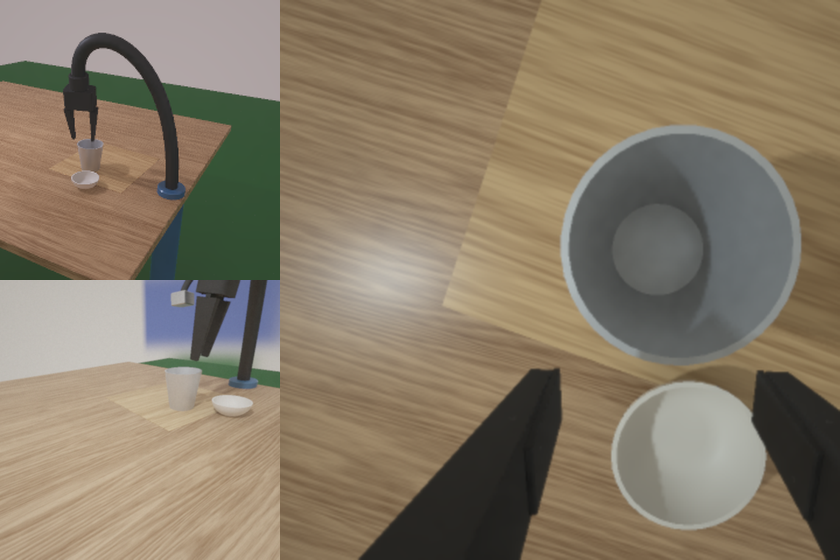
- the bowl at x=688, y=455 depth (from camera) (cm): 23
- farther one between pixel x=708, y=336 and the cup at x=680, y=245: cup at x=680, y=245
- estimated depth of pixel x=330, y=240 (cm): 26
- farther object (pixel x=742, y=69 | pixel x=391, y=402): pixel x=391, y=402
- pixel x=472, y=5 camera range (cm): 23
- depth excess of pixel x=294, y=24 over pixel x=596, y=212 (cm): 9
